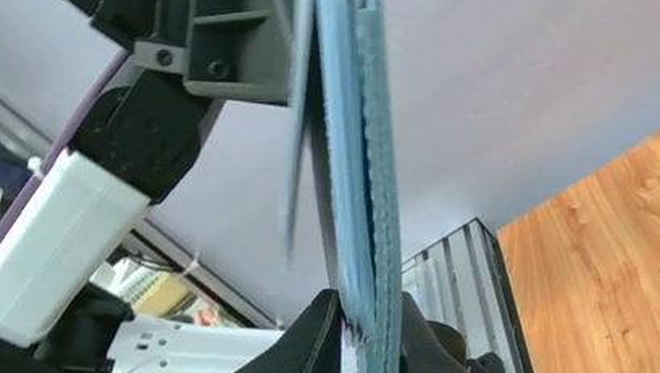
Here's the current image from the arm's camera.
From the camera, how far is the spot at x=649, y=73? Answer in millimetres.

690mm

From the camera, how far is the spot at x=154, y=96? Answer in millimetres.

347mm

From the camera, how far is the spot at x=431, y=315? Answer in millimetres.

735mm

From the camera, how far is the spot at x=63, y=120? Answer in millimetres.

746mm

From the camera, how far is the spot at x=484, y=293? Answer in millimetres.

700mm

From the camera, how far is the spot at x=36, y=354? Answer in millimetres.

479mm

